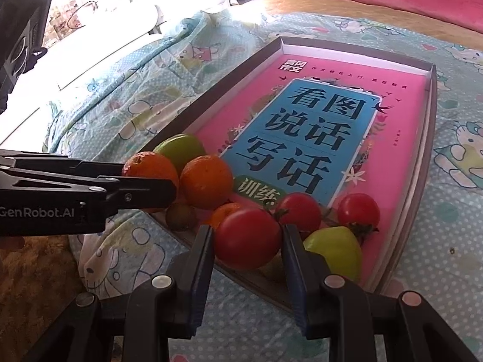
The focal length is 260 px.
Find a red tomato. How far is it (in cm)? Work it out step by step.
Position in the image: (248, 236)
Endpoints: (247, 209), (247, 269)
Apparent span = 269 - 209 = 60 px
Physical span: about 2.7 cm
Depth = focal length * physical span / apparent span = 260 * 2.7 / 60 = 11.7 cm
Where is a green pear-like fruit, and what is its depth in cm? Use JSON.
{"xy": [338, 244], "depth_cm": 12.9}
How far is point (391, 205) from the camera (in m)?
0.171
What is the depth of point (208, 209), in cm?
19.5
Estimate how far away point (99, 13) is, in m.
0.984
